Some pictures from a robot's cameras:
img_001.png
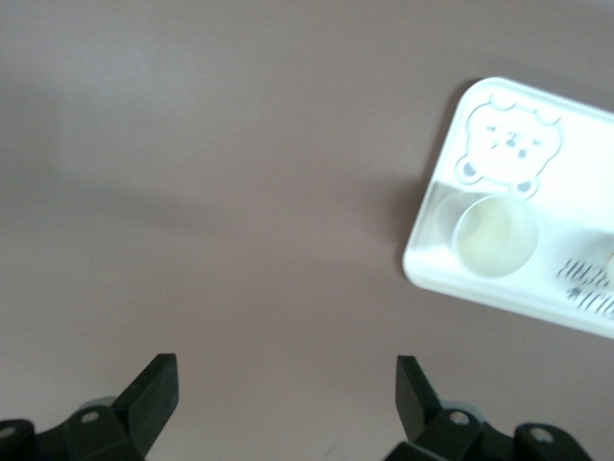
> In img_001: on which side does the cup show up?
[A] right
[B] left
[A]
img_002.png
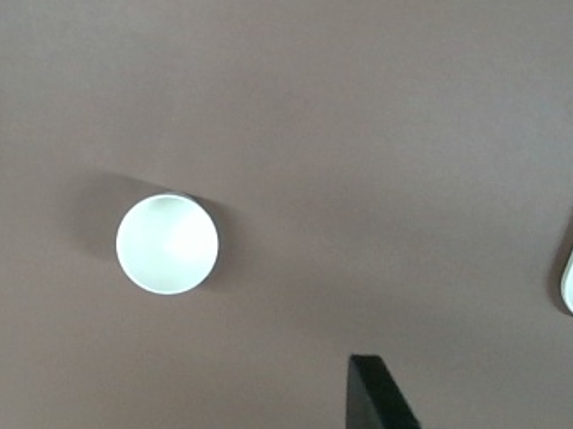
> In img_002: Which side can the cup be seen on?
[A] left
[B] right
[A]
